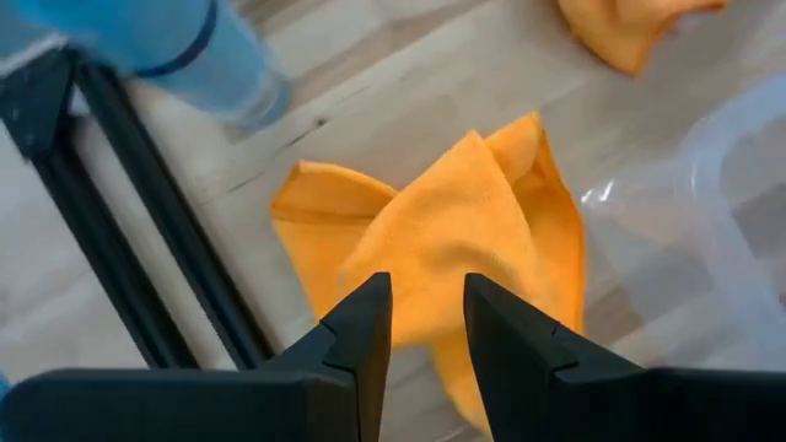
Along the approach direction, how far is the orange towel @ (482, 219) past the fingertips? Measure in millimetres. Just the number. 120
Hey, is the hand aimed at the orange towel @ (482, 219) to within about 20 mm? nope
